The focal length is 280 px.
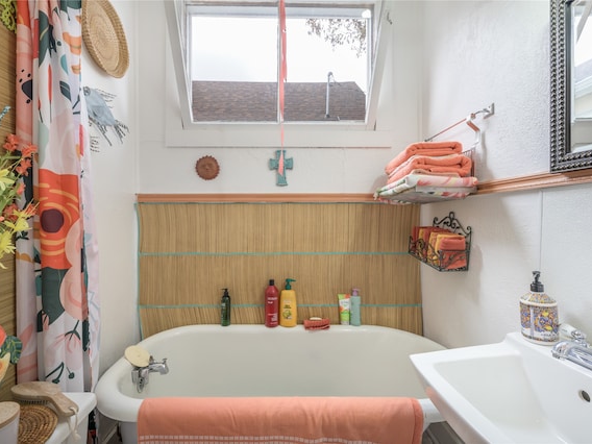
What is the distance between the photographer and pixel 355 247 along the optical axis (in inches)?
71.1

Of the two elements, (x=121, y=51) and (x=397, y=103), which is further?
(x=397, y=103)

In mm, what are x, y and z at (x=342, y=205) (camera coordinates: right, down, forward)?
(293, -104, 1806)

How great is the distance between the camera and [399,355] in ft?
5.34

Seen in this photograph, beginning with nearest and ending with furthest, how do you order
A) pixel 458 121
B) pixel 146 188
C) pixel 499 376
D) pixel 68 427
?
pixel 68 427 < pixel 499 376 < pixel 458 121 < pixel 146 188

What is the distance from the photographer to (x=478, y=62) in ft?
4.26

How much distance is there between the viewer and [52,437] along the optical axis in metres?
0.69

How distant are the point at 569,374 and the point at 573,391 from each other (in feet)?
0.13

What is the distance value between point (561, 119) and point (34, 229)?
1.70 meters

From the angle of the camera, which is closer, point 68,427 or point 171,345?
point 68,427

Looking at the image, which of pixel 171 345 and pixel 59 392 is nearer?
pixel 59 392

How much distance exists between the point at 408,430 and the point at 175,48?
208cm

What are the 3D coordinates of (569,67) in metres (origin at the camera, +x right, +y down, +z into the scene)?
(0.80, -0.46, 0.87)

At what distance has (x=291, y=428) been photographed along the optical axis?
903 millimetres

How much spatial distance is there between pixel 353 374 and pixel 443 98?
64.9 inches

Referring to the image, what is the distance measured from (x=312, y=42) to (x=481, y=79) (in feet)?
3.39

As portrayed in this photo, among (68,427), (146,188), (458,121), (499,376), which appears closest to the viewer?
(68,427)

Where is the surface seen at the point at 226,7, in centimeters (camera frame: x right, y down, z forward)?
(-44, -136, 174)

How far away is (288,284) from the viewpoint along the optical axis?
1715mm

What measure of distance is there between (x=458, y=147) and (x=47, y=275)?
5.62ft

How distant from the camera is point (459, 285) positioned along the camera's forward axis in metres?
1.42

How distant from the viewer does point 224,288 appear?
1747 mm

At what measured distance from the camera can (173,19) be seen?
1.48m
